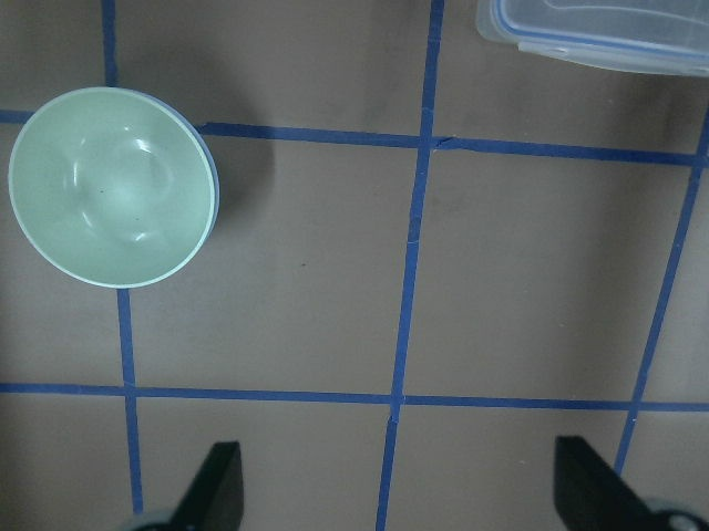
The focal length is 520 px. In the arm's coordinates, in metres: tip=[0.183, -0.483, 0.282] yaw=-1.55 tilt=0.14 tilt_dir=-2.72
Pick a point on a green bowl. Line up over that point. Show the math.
Green bowl: pixel (114, 183)
Going straight down, the gripper lands at: (351, 252)
Error right in the image ~ -0.186 m
Error up in the image ~ 0.066 m
Image right, in the arm's axes = (cos(yaw), sin(yaw)) = (cos(-1.55), sin(-1.55)) = (0.021, -1.000)
Image up, in the arm's axes = (-sin(yaw), cos(yaw)) = (1.000, 0.021)
Move = error right * image right + error up * image up = -0.186 * (0.021, -1.000) + 0.066 * (1.000, 0.021) = (0.062, 0.187) m
Goal = tip + move = (0.183, -0.483) + (0.062, 0.187) = (0.245, -0.296) m
Length of the move = sqrt(0.062**2 + 0.187**2) = 0.197 m
Lined up to begin with (within 0.02 m)? 0.197 >= 0.02, so no
